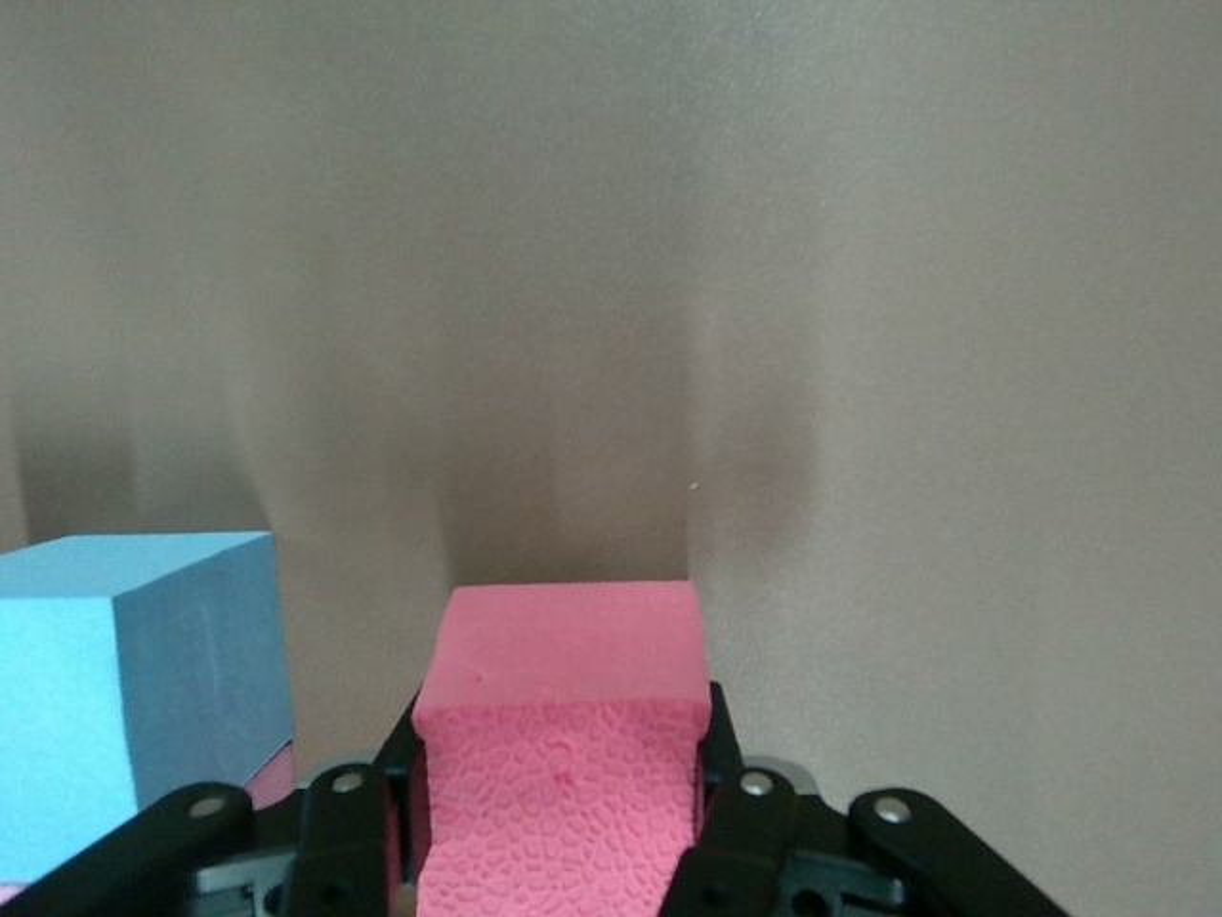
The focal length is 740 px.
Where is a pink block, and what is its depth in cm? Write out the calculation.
Position in the image: (562, 707)
Opposite edges: (428, 749), (695, 749)
Span in pixels = 695 - 428 = 267 px
Actual span ≈ 4.7 cm
Distance = focal length · actual span / span in pixels = 740 · 4.7 / 267 = 13.0 cm
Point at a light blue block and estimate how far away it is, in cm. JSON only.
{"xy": [142, 640], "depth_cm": 15.2}
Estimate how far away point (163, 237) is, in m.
0.19
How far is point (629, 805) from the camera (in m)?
0.13
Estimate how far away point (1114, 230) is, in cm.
17.8
